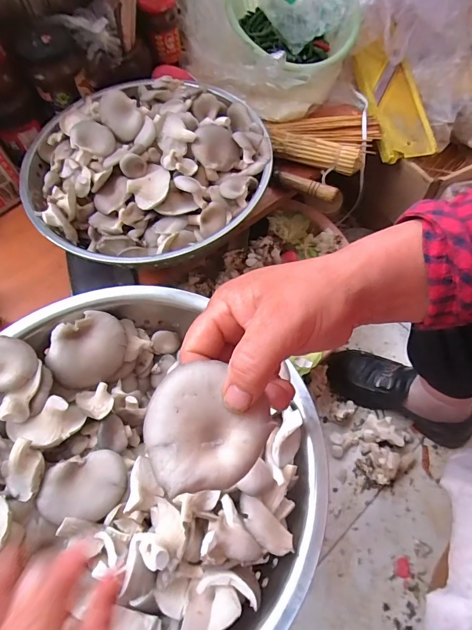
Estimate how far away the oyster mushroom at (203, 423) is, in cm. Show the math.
Edge pixels: (207, 360), (207, 490)
Physical size ~ 7.3 cm
Size in pixels = 490 - 360 = 130 px
Focal length ~ 370 px
Depth = focal length * physical size / size in pixels = 370 * 7.3 / 130 = 20.8 cm
